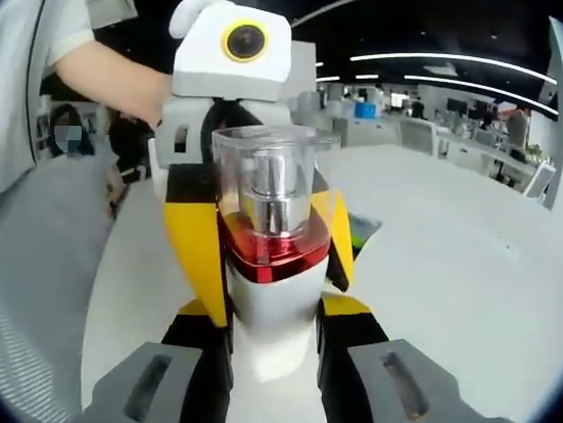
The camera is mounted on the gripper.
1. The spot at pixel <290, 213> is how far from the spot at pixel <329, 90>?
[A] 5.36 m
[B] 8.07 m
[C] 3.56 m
A
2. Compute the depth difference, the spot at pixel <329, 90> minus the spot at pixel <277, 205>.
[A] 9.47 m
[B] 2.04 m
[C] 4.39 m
C
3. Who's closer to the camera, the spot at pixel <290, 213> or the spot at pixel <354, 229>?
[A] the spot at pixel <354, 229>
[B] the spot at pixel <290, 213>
B
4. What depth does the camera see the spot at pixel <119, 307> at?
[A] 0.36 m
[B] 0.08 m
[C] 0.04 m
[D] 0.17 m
D
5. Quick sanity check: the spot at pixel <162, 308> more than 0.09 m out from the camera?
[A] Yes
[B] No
A
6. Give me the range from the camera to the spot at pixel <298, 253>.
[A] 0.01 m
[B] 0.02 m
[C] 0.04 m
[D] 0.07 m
D
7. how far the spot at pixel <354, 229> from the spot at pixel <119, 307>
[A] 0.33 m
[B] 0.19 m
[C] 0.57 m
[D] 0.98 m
A
